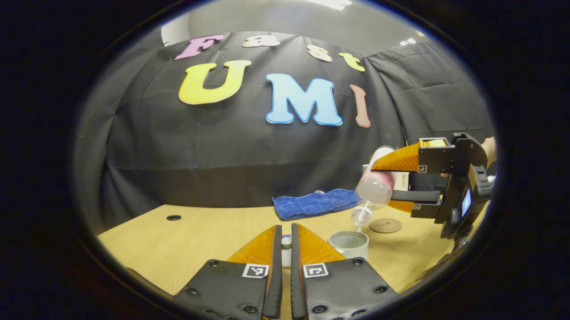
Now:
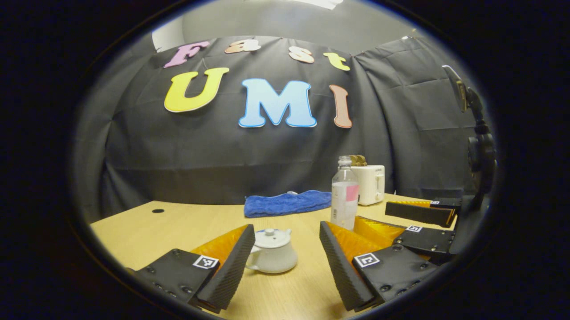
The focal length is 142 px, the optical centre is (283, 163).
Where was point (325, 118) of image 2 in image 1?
[348, 117]
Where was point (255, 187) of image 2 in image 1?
[283, 187]
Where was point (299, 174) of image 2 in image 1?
[325, 173]
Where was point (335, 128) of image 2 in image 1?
[356, 127]
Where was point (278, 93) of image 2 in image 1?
[304, 90]
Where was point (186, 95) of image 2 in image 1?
[205, 86]
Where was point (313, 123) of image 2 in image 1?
[339, 122]
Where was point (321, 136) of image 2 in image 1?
[345, 135]
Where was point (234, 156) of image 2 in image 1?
[261, 154]
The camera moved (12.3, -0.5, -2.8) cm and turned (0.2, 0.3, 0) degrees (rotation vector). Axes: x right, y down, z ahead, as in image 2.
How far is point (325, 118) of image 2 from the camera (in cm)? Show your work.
Match in image 1: (348, 117)
Lens distortion: too large to triangulate
Depth by eye ≈ 70.9 cm
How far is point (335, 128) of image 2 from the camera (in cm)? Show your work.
Match in image 1: (356, 127)
Lens distortion: too large to triangulate
Depth by eye ≈ 72.5 cm
